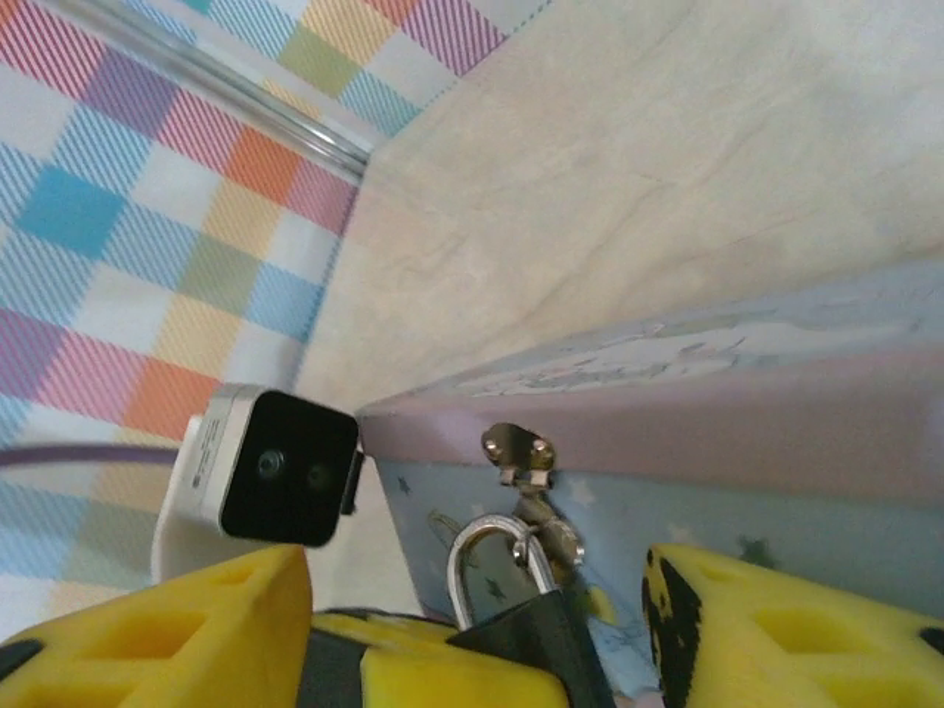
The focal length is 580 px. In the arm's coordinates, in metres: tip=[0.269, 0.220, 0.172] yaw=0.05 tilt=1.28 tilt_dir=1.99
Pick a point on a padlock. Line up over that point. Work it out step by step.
Padlock: pixel (542, 634)
Spot straight below the gripper: (882, 672)
Offset right in the picture ≈ -0.013 m
Offset up in the picture ≈ -0.003 m
Picture right, in the arm's axes = (cos(yaw), sin(yaw)) = (cos(0.05), sin(0.05)) = (0.999, 0.050)
Picture up, in the arm's axes = (-sin(yaw), cos(yaw)) = (-0.050, 0.999)
Move = offset right * picture right + offset up * picture up = -0.013 * (0.999, 0.050) + (-0.003) * (-0.050, 0.999) = (-0.013, -0.004) m
Goal = tip + move = (0.269, 0.220) + (-0.013, -0.004) = (0.256, 0.216) m
Length of the move = sqrt((-0.013)^2 + (-0.004)^2) = 0.014 m
Lined up to begin with (within 0.02 m)? 0.014 < 0.02, so yes
